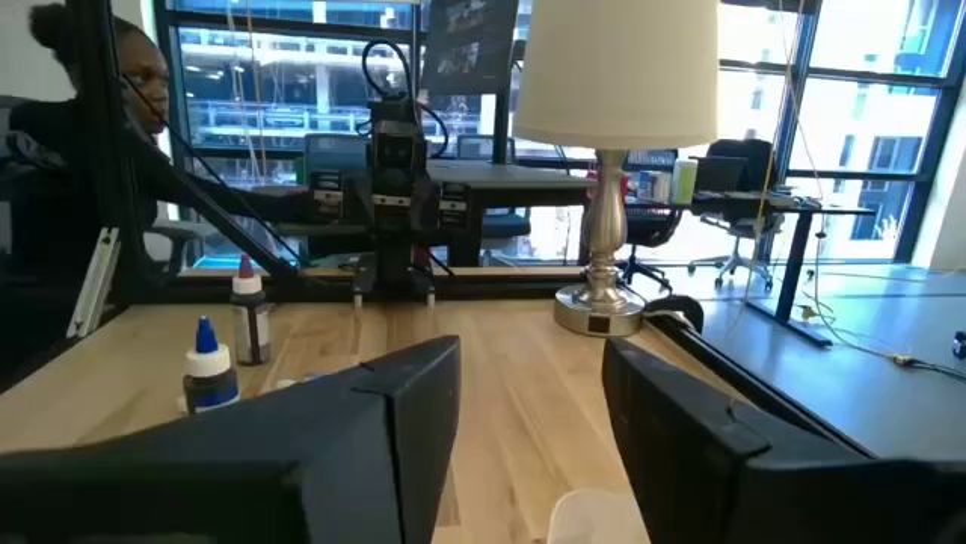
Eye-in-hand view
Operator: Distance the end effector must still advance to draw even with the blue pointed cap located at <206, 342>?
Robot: The remaining forward travel before the fingers are even with the blue pointed cap located at <206, 342> is 20.3 centimetres.
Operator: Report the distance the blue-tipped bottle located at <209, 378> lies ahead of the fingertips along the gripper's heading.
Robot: Projected onto the approach axis, the distance from the fingertips to the blue-tipped bottle located at <209, 378> comes to 19.2 centimetres.
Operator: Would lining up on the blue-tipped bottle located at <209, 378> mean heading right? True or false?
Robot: False.
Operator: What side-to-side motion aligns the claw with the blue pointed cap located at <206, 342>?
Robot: The lateral move that lines the hand up with the blue pointed cap located at <206, 342> is 20.9 centimetres to the left.
